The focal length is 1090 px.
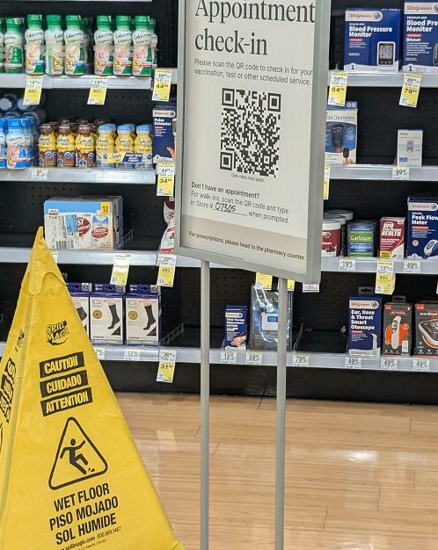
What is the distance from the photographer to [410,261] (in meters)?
4.65

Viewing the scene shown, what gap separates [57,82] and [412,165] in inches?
61.3

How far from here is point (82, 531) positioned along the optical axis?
3.22m

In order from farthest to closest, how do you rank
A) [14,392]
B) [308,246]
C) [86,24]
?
1. [86,24]
2. [14,392]
3. [308,246]

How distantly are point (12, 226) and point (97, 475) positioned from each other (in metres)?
2.31

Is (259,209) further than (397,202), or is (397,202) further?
(397,202)

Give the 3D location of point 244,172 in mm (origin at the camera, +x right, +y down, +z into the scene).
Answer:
(57, -226, 2403)

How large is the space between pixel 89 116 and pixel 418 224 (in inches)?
64.2

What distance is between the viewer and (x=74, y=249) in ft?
16.0

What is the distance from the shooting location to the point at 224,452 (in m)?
4.29

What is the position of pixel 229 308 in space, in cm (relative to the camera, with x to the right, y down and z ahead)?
(4, 15, 485)

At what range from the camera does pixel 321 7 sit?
7.15 ft

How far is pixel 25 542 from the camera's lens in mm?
3098

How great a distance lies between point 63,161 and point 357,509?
2032 mm

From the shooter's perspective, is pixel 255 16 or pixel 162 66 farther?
pixel 162 66

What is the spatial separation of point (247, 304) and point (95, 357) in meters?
1.95

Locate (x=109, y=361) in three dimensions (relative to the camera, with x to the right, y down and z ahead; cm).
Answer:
(-50, 40, 504)

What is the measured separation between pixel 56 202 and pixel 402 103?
5.15ft

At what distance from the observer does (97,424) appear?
325cm

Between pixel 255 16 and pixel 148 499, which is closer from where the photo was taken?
pixel 255 16

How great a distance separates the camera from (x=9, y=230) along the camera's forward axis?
531cm

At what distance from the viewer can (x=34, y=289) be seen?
3.09 metres

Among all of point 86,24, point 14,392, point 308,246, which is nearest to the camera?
point 308,246
